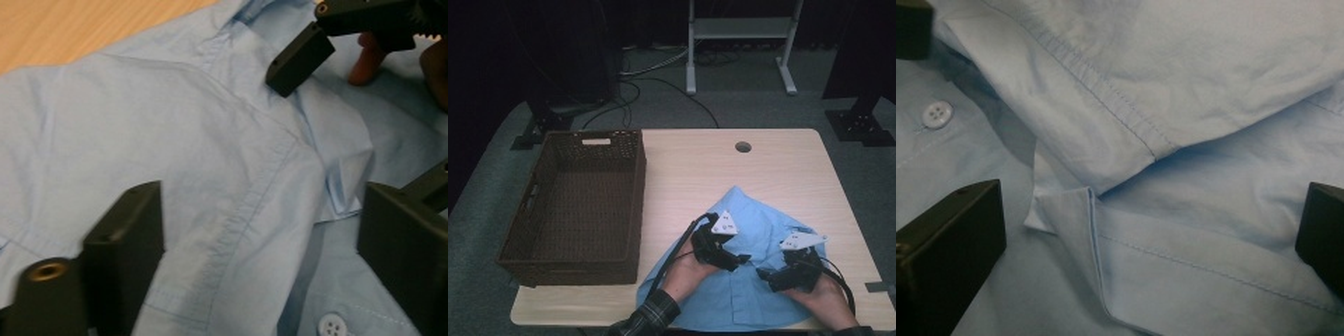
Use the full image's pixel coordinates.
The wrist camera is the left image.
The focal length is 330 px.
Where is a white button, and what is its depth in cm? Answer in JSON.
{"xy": [332, 330], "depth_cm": 12.9}
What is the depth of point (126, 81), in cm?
19.2
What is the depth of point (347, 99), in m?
0.21
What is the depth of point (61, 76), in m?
0.20
